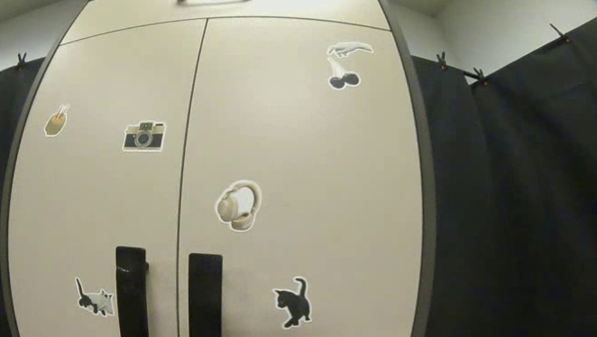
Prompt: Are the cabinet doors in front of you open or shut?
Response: Shut

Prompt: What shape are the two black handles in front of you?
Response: Long vertical bars

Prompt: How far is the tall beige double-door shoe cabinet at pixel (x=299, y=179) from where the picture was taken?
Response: Around 0.30m

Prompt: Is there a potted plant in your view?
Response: No

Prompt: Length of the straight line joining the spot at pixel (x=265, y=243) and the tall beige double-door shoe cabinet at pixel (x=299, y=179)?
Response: Around 0.08m

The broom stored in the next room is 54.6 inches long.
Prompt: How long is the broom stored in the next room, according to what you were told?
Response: 54.6 inches

